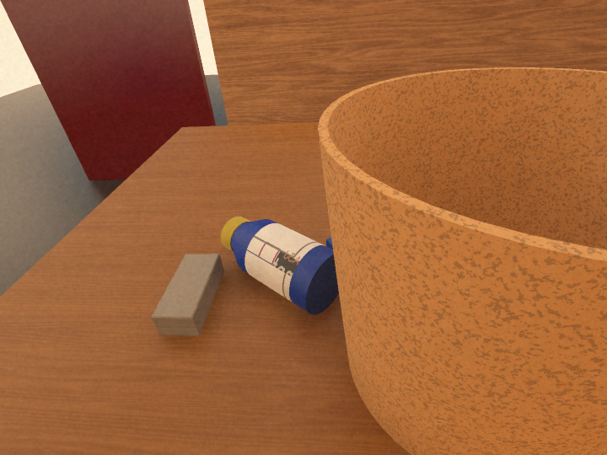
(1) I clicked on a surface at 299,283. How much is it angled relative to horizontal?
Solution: 58 deg
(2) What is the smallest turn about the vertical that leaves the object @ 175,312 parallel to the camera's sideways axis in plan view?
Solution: 86 deg
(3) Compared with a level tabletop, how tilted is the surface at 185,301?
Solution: 0 deg
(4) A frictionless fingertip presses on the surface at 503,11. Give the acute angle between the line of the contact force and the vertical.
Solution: 90 deg
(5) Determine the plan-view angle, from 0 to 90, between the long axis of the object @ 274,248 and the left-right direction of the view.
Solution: 41 deg
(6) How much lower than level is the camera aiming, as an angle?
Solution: 36 deg
